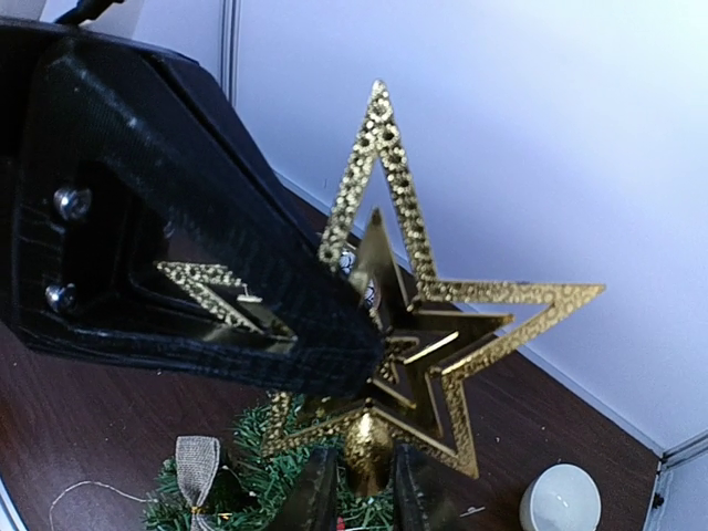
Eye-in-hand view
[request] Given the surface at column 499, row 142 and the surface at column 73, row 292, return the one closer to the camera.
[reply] the surface at column 73, row 292
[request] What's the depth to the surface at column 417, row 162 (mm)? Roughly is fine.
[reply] 573 millimeters
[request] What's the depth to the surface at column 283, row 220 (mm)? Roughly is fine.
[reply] 64 millimeters
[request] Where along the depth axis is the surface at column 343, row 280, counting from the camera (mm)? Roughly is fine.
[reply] 69 millimeters
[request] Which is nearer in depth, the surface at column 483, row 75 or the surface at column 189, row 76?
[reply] the surface at column 189, row 76
